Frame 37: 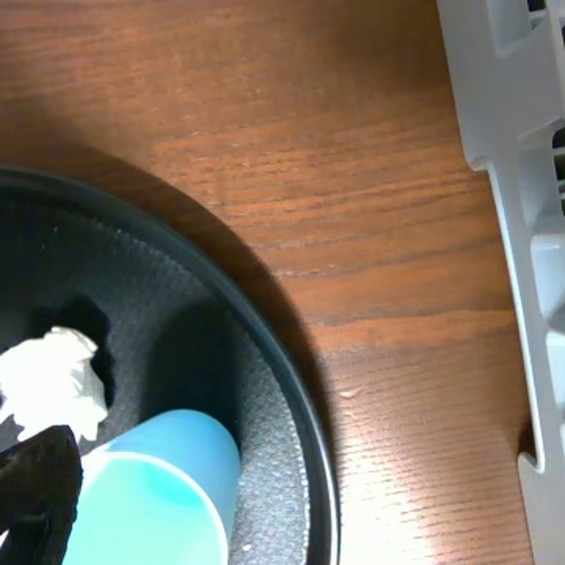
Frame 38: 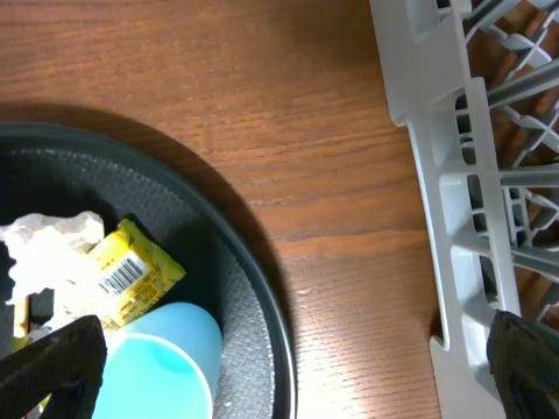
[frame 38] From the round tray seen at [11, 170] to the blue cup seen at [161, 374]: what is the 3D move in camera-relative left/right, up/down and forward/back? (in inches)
4.2 right, 5.5 down, 0.1 back

